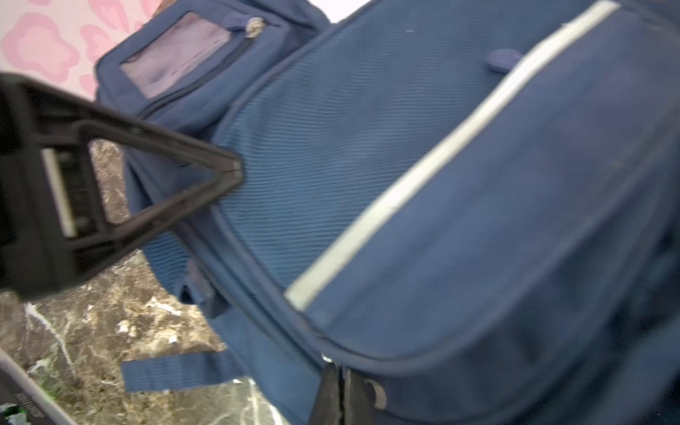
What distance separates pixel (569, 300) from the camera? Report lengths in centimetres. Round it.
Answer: Roughly 10 cm
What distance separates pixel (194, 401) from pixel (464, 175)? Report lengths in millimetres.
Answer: Roughly 255 mm
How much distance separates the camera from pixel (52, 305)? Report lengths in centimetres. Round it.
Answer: Roughly 28 cm
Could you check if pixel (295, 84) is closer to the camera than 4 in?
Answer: Nope
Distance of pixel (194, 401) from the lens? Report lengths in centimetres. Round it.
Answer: Roughly 21 cm
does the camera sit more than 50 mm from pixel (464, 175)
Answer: Yep
